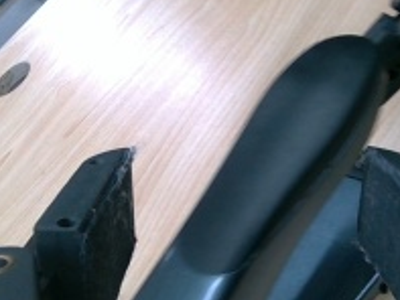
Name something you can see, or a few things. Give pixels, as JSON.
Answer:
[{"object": "black stapler", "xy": [279, 177]}]

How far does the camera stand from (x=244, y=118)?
29.2cm

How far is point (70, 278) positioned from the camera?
71 mm

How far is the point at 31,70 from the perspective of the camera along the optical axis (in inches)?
18.56

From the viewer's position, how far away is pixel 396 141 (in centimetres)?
23.3

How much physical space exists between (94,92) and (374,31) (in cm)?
26.7

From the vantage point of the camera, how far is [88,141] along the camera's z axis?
35.4 cm

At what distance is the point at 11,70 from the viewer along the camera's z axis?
49.3 cm

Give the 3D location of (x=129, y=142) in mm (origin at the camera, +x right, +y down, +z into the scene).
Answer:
(-53, -5, 331)

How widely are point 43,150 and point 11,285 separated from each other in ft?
1.084

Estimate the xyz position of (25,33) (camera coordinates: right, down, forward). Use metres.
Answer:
(-0.212, -0.142, 0.537)

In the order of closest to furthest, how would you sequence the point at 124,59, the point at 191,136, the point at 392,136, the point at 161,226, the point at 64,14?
1. the point at 392,136
2. the point at 161,226
3. the point at 191,136
4. the point at 124,59
5. the point at 64,14

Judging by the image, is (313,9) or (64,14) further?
(64,14)

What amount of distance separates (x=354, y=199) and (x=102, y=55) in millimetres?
292

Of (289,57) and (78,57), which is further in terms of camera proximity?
(78,57)

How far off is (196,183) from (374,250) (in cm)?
18.7

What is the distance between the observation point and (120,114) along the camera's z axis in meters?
0.355

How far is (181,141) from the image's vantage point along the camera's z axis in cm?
30.7
